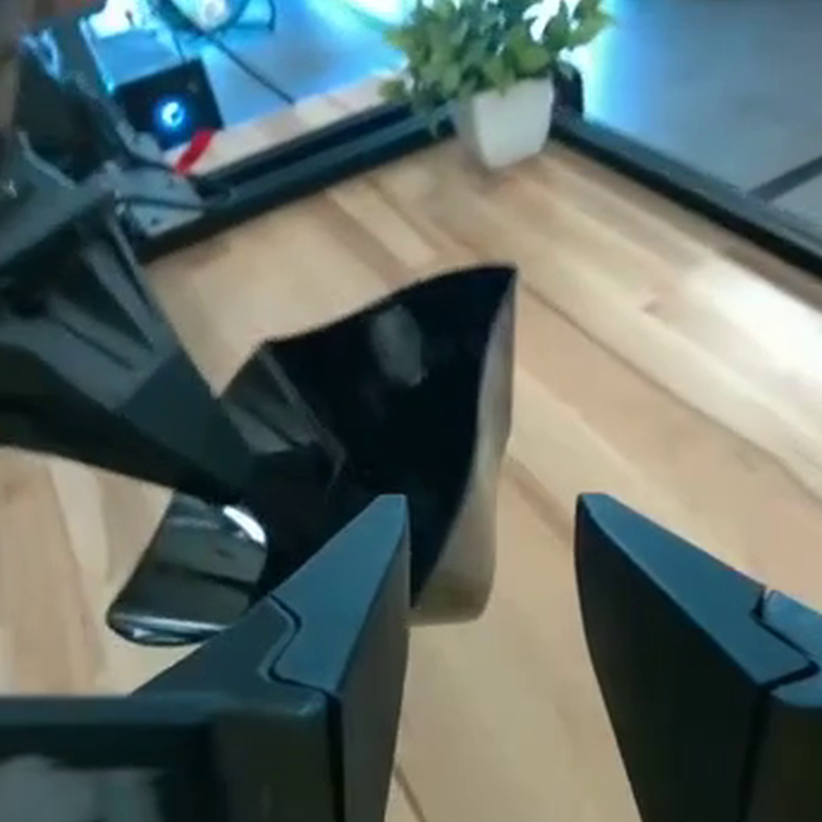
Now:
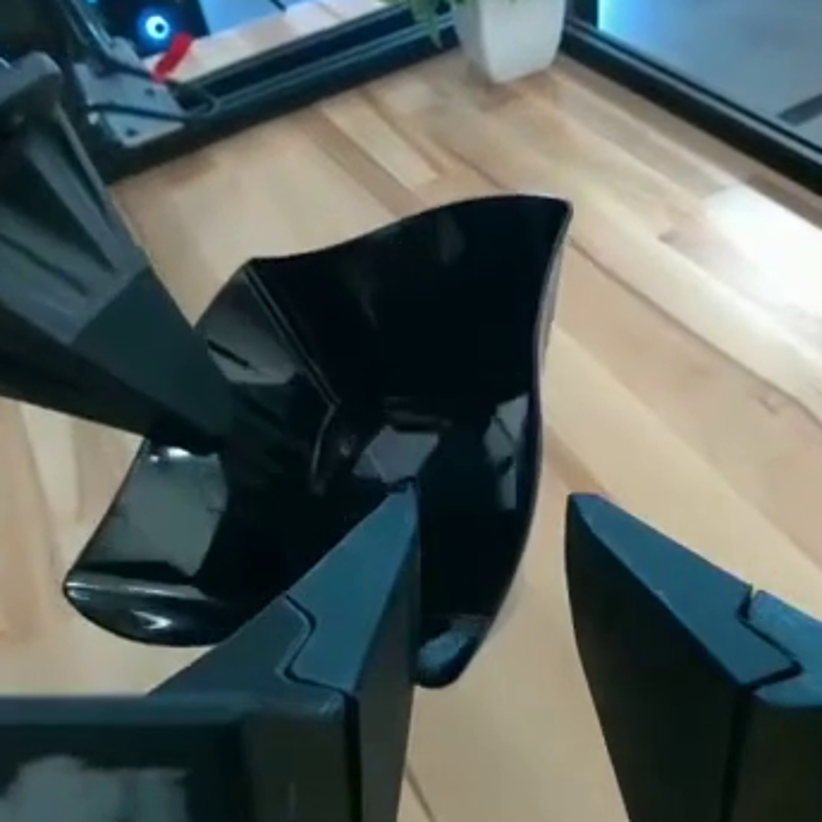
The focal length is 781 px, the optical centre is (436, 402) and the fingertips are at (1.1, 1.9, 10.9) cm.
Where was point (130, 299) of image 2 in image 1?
[165, 375]
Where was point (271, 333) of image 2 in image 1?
[284, 404]
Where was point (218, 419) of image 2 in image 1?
[239, 475]
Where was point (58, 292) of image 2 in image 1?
[108, 369]
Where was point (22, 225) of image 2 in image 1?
[79, 314]
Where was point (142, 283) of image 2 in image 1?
[175, 361]
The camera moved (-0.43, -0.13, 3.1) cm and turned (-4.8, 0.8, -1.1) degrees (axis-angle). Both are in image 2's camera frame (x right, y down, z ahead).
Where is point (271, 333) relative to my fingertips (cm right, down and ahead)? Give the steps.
Same point in image 1: (284, 404)
Lens distortion: small
Corrected for the turn = (284, 404) rotated by (4.8, -0.8, 1.1) degrees = (273, 335)
Disparity in x = 273 - 271 = 2 px, too small to triangulate
Depth by eye: about 17.6 cm
Right of the camera = (x - centre x) * depth / focal length = (271 - 436) * 17.6 / 781 = -3.7 cm
Down from the camera = (y - centre y) * depth / focal length = (333 - 402) * 17.6 / 781 = -1.6 cm
From the fingertips = (right, down, depth) - fingertips = (-3.7, -1.6, 17.6) - (1.1, 1.9, 10.9) = (-4.8, -3.5, 6.7) cm
Would the fingertips close on that exact spot? no
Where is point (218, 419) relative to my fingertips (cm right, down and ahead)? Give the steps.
Same point in image 1: (239, 475)
Lens distortion: small, but there's too little parallax to triangulate reliably
Depth by eye: about 16.4 cm
Right of the camera = (x - centre x) * depth / focal length = (218 - 436) * 16.4 / 781 = -4.6 cm
Down from the camera = (y - centre y) * depth / focal length = (419 - 402) * 16.4 / 781 = 0.4 cm
From the fingertips = (right, down, depth) - fingertips = (-4.6, 0.4, 16.4) - (1.1, 1.9, 10.9) = (-5.7, -1.5, 5.5) cm
Would the fingertips close on that exact spot? no
